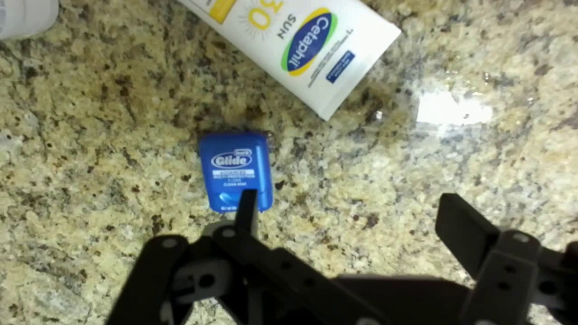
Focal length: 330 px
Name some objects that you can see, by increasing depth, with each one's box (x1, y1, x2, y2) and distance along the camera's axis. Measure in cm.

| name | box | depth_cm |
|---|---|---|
| white plastic bottle | [178, 0, 401, 120] | 17.3 |
| blue dental floss container | [200, 132, 273, 213] | 19.6 |

